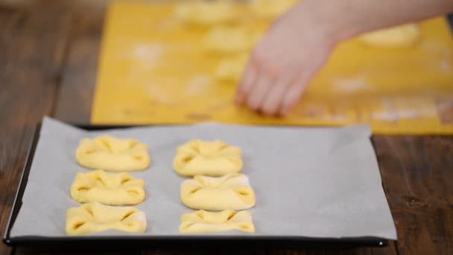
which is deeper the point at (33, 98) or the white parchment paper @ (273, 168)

the point at (33, 98)

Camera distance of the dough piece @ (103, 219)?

approximately 1.04 meters

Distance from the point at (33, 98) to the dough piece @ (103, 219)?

approximately 0.37 meters

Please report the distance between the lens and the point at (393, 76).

approximately 1.44 meters

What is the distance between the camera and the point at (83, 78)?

approximately 1.41 meters

